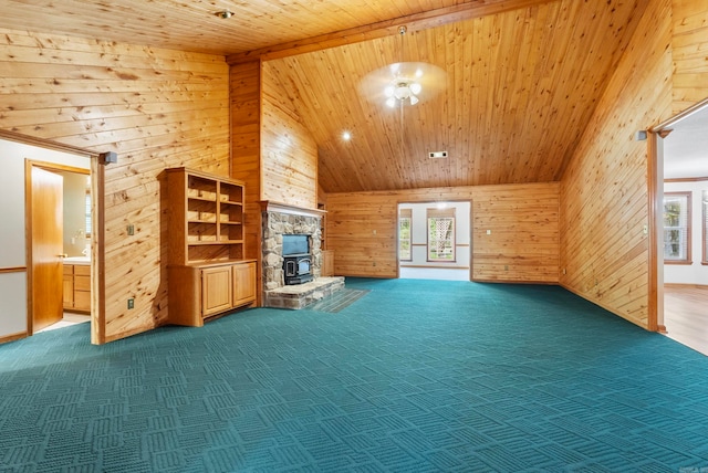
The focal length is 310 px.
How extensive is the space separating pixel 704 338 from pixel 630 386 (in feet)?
6.95

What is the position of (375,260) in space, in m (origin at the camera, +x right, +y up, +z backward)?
(0.64, -0.70, -9.18)

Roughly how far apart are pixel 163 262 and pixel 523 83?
20.5ft

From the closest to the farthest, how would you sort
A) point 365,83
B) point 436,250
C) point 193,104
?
point 193,104 → point 365,83 → point 436,250

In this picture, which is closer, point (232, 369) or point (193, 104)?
point (232, 369)

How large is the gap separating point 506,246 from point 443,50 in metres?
5.18

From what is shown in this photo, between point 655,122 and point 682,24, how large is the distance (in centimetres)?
98

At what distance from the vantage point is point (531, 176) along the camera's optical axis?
757 centimetres

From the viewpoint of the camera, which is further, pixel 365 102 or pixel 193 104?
pixel 365 102

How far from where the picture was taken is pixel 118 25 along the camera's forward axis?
10.9 ft

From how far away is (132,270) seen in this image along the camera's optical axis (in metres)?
3.83

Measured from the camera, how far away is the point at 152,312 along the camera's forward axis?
4.07 metres

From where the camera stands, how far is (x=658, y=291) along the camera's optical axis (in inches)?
151

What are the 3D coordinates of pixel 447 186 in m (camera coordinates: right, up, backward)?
(2.54, 1.37, -8.46)

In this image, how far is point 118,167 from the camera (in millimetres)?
3691

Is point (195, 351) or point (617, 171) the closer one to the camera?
point (195, 351)

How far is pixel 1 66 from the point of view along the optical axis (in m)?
2.76

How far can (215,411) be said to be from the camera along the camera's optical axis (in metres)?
2.12

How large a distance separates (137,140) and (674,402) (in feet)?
18.9

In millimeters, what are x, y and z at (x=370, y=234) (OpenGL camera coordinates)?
(474, 49, -9203)

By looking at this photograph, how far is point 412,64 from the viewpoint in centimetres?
508

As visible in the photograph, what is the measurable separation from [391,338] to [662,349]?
2807 millimetres

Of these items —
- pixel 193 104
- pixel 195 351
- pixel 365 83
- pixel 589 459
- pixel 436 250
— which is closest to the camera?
pixel 589 459
